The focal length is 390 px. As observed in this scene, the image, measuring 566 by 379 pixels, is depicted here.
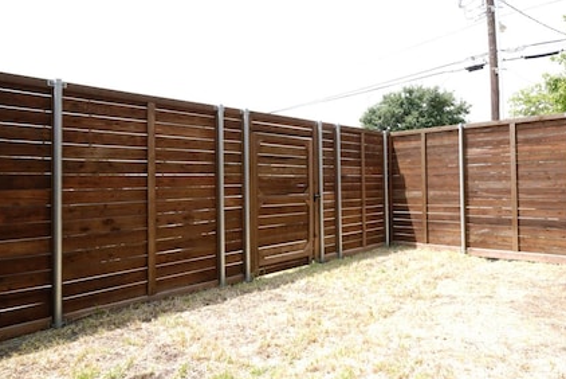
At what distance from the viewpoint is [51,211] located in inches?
139

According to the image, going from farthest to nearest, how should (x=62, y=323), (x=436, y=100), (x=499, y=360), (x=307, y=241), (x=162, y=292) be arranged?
(x=436, y=100) > (x=307, y=241) > (x=162, y=292) > (x=62, y=323) > (x=499, y=360)

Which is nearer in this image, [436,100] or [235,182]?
[235,182]

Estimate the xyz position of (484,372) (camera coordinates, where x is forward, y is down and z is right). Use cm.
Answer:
(213, 104, 115)

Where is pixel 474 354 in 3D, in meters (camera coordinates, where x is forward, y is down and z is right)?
(2.39, 1.05, 1.22)

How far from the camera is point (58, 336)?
3308mm

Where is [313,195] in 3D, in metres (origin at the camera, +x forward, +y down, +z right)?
(5.70, 0.08, 0.47)

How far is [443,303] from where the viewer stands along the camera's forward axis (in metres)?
3.52

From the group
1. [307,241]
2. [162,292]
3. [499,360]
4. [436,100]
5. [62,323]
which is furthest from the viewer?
[436,100]

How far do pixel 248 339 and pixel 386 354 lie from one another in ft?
3.41

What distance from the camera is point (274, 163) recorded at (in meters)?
5.22

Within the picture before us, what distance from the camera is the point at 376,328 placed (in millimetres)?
2983

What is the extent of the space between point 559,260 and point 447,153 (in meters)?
2.17

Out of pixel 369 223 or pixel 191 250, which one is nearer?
pixel 191 250

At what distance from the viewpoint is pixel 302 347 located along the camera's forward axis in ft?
9.00

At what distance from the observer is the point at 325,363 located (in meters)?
2.44

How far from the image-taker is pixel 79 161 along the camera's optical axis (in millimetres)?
3691

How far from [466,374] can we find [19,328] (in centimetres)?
329

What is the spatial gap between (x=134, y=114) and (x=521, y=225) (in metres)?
5.13

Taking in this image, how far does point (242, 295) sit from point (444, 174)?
375 cm

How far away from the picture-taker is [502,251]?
5399 millimetres

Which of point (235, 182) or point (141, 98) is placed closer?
point (141, 98)

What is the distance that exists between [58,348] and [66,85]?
6.86 ft
